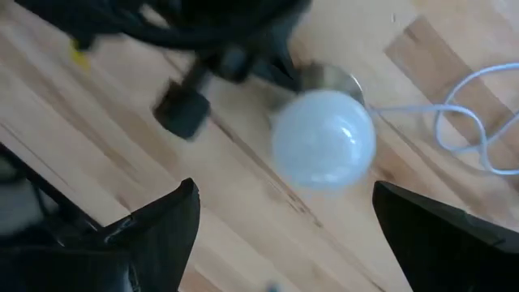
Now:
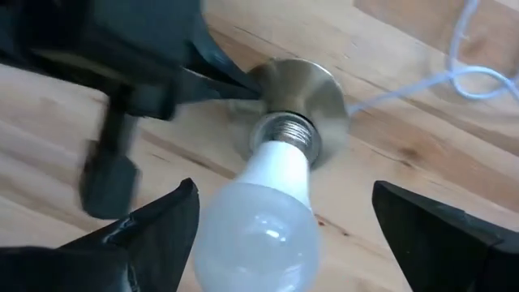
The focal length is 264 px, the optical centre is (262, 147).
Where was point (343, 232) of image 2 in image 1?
[317, 223]
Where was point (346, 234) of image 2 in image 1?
[320, 226]
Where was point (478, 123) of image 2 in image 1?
[444, 168]
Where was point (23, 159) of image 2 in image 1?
[73, 79]
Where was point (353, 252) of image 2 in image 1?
[319, 241]
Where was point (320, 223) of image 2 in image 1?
[301, 209]
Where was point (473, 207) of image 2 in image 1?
hidden
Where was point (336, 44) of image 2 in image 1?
[361, 74]
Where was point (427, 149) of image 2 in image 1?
[401, 176]
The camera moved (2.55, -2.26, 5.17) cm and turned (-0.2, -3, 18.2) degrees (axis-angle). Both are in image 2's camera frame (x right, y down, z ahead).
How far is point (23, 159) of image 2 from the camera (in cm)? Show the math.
Same point in image 1: (73, 79)
Lens distortion: small
Without the rotation = (73, 79) rotated by (0.2, 3, -18.2) degrees = (82, 139)
Disparity in x = 82 - 23 = 59 px
Pixels from centre = 82 - 262 = -180 px
Depth = (focal length * move right - pixels from centre * move ahead) / disparity = (264 * 2.55 - (-180) * 5.17) / 59 = (673.2 - (-930.6)) / 59 = 1603.8 / 59 = 27.2 cm
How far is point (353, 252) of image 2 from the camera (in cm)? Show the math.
Same point in image 1: (319, 241)
Lens distortion: small
Without the rotation = (319, 241) rotated by (0.2, 3, -18.2) degrees = (360, 216)
Disparity in y = 216 - 252 = -36 px
Pixels from centre = 216 - 147 = 69 px
Depth = (focal length * move down - pixels from centre * move ahead) / disparity = (264 * (-2.26) - 69 * 5.17) / (-36) = (-596.64 - 356.73) / (-36) = -953.37 / (-36) = 26.5 cm
